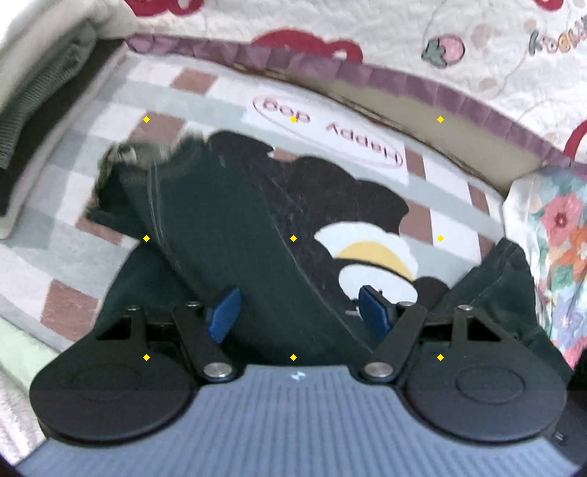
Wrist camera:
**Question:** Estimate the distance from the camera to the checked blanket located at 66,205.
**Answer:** 24.5cm

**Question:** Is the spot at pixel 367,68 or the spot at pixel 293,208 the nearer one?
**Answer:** the spot at pixel 293,208

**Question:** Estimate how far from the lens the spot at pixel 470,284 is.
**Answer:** 37.4cm

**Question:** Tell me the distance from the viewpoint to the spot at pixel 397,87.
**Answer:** 42.8cm

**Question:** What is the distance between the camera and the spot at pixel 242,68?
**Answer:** 44.3cm

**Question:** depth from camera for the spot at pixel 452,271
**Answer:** 39.2cm

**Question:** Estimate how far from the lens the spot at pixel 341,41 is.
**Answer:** 38.1cm

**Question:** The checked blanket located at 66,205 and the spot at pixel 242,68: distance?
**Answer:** 37.7cm

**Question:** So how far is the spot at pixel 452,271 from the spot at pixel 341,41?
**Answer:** 42.0cm

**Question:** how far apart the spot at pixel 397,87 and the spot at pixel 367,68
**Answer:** 6.5cm

